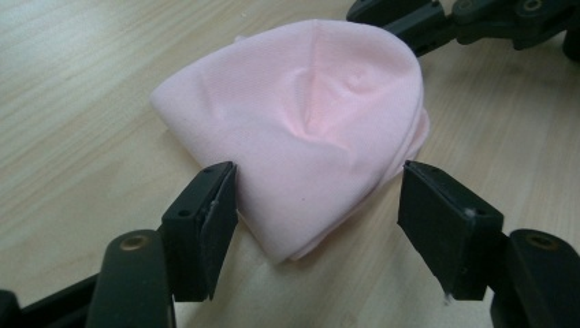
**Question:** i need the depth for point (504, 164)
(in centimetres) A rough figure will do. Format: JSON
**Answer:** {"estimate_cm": 14}

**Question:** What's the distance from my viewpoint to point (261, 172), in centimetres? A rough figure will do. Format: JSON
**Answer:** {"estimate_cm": 10}

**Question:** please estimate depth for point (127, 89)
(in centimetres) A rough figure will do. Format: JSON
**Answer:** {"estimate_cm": 14}

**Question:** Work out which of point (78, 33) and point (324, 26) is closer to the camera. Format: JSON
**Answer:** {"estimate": "point (324, 26)"}

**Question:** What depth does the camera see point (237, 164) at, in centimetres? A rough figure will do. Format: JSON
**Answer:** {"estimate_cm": 10}

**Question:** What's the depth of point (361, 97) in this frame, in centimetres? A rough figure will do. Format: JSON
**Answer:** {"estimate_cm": 12}

